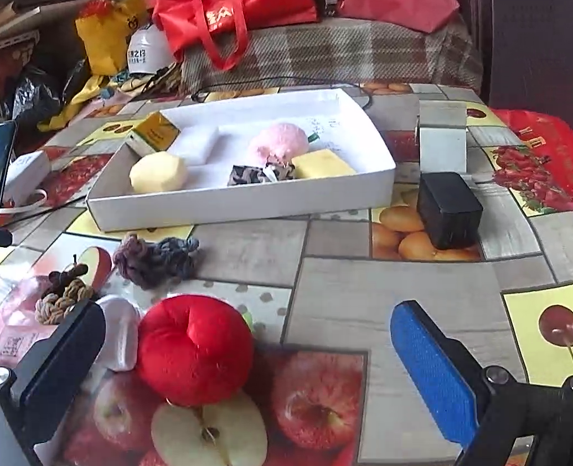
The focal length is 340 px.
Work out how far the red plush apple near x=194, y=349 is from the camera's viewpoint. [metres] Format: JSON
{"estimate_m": 0.154}
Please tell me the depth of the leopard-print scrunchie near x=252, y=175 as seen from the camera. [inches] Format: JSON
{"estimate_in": 11.9}
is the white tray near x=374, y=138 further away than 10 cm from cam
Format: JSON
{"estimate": true}
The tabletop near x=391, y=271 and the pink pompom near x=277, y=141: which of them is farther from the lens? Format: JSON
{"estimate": "pink pompom"}
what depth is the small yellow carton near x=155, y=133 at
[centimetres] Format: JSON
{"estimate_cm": 40.9}
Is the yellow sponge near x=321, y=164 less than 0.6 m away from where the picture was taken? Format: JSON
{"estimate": true}
